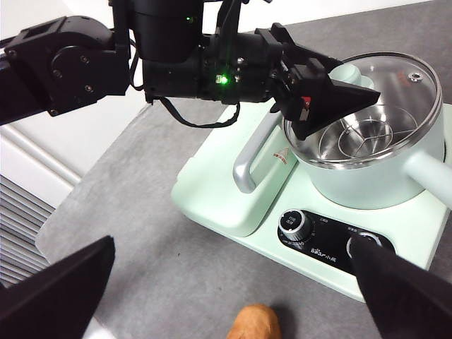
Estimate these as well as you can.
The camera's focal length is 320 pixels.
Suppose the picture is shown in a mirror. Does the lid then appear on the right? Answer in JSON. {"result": "no"}
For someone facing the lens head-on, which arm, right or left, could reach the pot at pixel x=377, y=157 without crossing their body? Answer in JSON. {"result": "left"}
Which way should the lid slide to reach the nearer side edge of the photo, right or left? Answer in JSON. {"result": "right"}
